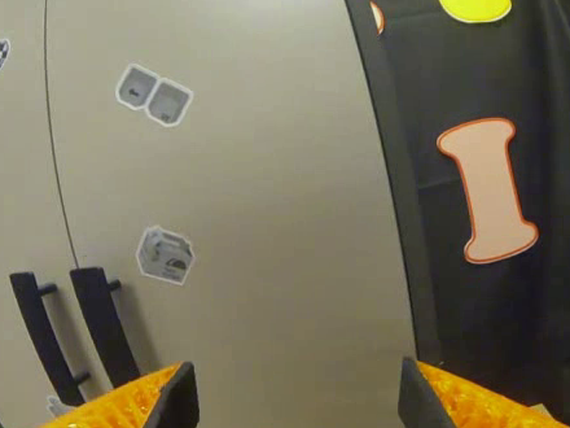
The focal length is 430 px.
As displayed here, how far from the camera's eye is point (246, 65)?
275 mm

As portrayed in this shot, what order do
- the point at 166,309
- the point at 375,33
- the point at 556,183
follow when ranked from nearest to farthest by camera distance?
1. the point at 375,33
2. the point at 166,309
3. the point at 556,183

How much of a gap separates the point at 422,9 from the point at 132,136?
76.6 centimetres

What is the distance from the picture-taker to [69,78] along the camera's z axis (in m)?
0.30

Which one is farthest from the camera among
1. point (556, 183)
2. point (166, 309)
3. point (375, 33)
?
point (556, 183)

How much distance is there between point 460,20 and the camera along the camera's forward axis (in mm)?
757

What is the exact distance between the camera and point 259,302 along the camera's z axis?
29.2 cm

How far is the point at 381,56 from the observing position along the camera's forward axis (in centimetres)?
25.6

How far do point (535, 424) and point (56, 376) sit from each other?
359 millimetres

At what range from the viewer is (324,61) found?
26.5cm

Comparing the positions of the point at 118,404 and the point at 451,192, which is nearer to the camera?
the point at 118,404

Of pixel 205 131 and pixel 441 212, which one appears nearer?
pixel 205 131

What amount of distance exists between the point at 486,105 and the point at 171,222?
738 mm

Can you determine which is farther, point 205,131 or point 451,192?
point 451,192

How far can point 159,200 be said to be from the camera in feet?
0.98

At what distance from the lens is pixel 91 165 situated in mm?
306

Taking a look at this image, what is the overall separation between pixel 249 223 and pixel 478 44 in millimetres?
767

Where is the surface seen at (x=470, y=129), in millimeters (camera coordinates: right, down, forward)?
(381, -195, 777)

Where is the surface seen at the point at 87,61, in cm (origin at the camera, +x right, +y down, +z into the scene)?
(-16.7, -14.2, 29.9)

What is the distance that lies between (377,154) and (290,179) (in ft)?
0.20

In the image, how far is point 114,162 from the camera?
302mm

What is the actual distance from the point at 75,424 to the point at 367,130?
0.797 feet

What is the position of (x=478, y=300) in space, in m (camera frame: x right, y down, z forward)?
(0.416, 0.216, 0.814)
